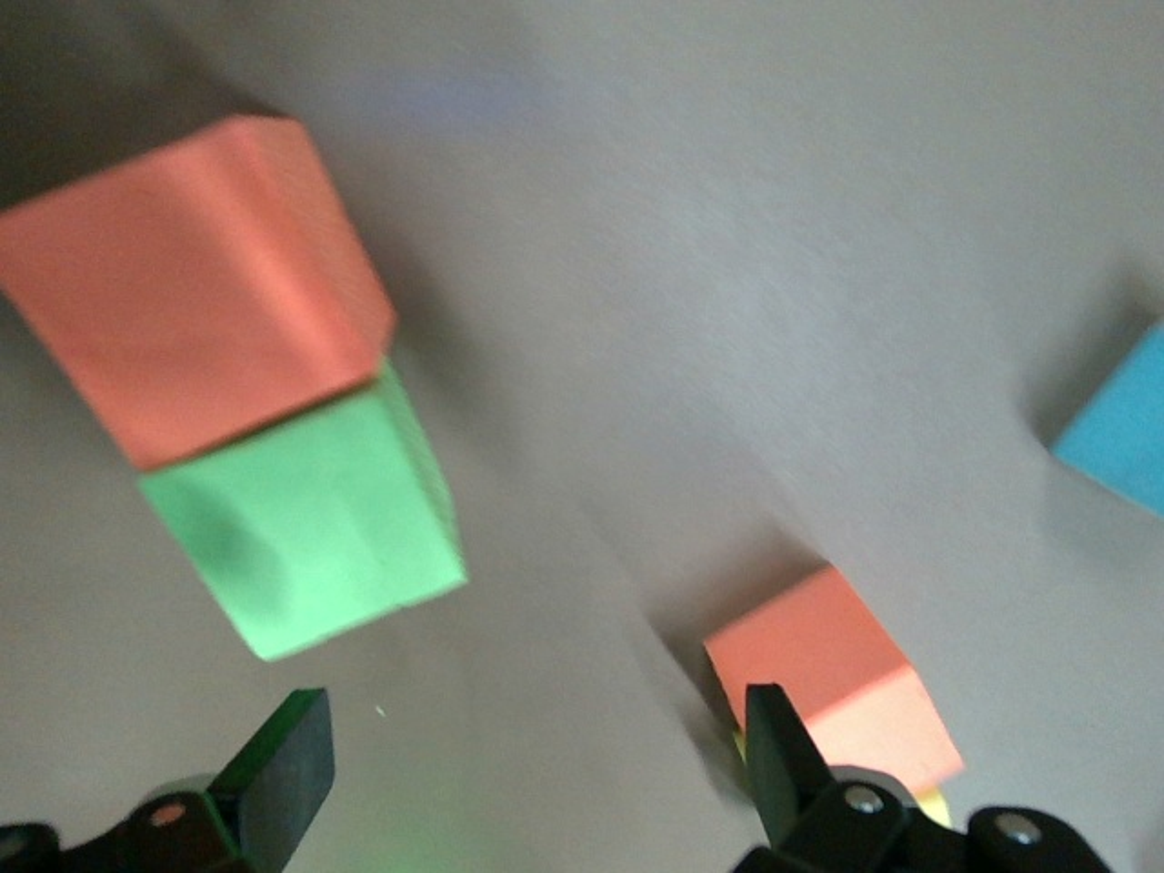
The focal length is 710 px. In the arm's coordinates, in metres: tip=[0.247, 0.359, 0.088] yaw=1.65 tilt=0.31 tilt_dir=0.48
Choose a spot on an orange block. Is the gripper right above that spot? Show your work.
Orange block: at (195, 280)
Where the gripper would land: (518, 503)
Offset right in the image: about -0.068 m
Offset up in the image: about 0.093 m
Image right, in the arm's axes = (cos(yaw), sin(yaw)) = (cos(1.65), sin(1.65)) = (-0.079, 0.997)
Image up, in the arm's axes = (-sin(yaw), cos(yaw)) = (-0.997, -0.079)
Move = offset right * image right + offset up * image up = -0.068 * (-0.079, 0.997) + 0.093 * (-0.997, -0.079) = (-0.087, -0.075) m
Target = tip + move = (0.247, 0.359) + (-0.087, -0.075) = (0.160, 0.284) m
Distance to move = sqrt((-0.087)^2 + (-0.075)^2) = 0.115 m
Lined up (within 0.02 m)? 0.115 >= 0.02, so no
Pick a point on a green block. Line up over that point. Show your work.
Green block: at (317, 526)
Where the gripper would land: (518, 503)
Offset right in the image: about -0.052 m
Offset up in the image: about 0.031 m (as if seen from straight overhead; perspective puts the point's pixel below the landing spot)
Image right, in the arm's axes = (cos(yaw), sin(yaw)) = (cos(1.65), sin(1.65)) = (-0.079, 0.997)
Image up, in the arm's axes = (-sin(yaw), cos(yaw)) = (-0.997, -0.079)
Move = offset right * image right + offset up * image up = -0.052 * (-0.079, 0.997) + 0.031 * (-0.997, -0.079) = (-0.027, -0.054) m
Target = tip + move = (0.247, 0.359) + (-0.027, -0.054) = (0.220, 0.305) m
Distance to move = sqrt((-0.027)^2 + (-0.054)^2) = 0.060 m
Lined up already (within 0.02 m)? 0.060 >= 0.02, so no
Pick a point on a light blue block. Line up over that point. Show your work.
Light blue block: at (1113, 441)
Where the gripper would land: (518, 503)
Offset right in the image: about 0.216 m
Offset up in the image: about 0.018 m
Image right, in the arm's axes = (cos(yaw), sin(yaw)) = (cos(1.65), sin(1.65)) = (-0.079, 0.997)
Image up, in the arm's axes = (-sin(yaw), cos(yaw)) = (-0.997, -0.079)
Move = offset right * image right + offset up * image up = 0.216 * (-0.079, 0.997) + 0.018 * (-0.997, -0.079) = (-0.035, 0.214) m
Target = tip + move = (0.247, 0.359) + (-0.035, 0.214) = (0.212, 0.573) m
Distance to move = sqrt((-0.035)^2 + 0.214^2) = 0.217 m
Lined up already (within 0.02 m)? 0.217 >= 0.02, so no
